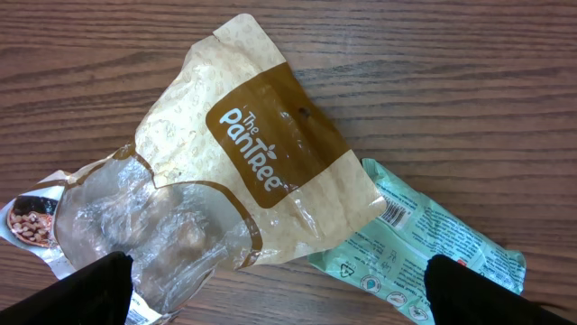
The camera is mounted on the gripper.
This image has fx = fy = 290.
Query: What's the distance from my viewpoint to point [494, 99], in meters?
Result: The depth is 0.184 m.
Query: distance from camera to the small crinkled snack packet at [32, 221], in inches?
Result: 7.7 in or so.
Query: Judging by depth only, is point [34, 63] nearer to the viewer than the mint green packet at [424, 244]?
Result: No.
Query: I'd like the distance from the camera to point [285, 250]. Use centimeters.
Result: 17.8 cm from the camera.
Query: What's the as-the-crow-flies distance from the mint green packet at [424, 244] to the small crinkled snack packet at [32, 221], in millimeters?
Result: About 258 mm apart.
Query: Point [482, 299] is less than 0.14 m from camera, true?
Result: Yes.
